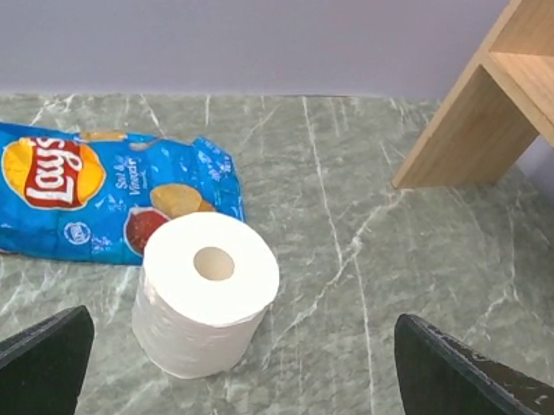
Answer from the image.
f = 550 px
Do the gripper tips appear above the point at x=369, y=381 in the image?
yes

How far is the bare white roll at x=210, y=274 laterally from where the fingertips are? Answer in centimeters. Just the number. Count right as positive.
-4.0

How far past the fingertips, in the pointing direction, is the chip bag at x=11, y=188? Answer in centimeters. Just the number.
28.9

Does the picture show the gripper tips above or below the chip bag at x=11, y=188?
below

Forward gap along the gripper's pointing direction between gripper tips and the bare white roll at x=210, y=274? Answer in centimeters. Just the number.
20.2

